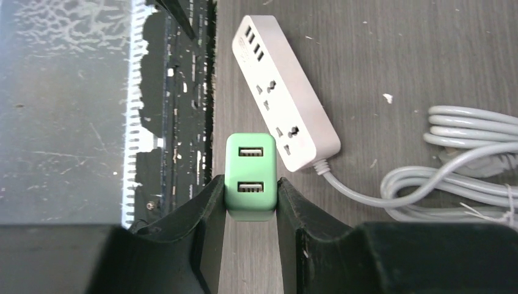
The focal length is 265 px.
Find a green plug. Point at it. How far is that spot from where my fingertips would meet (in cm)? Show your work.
Where the fingertips would meet: pixel (250, 182), depth ≈ 14.9 cm
Green plug: pixel (251, 176), depth ≈ 12.6 cm
Ahead = object depth − fingertip depth = 12.6 − 14.9 = -2.3 cm
Right of the fingertips ≈ 0.1 cm
Down from the fingertips ≈ -0.5 cm
Total distance = √(ahead² + right² + down²) = √((-2.3)² + 0.1² + (-0.5)²) = 2.4 cm
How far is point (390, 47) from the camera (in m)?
0.26
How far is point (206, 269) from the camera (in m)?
0.09
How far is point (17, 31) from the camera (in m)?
0.48
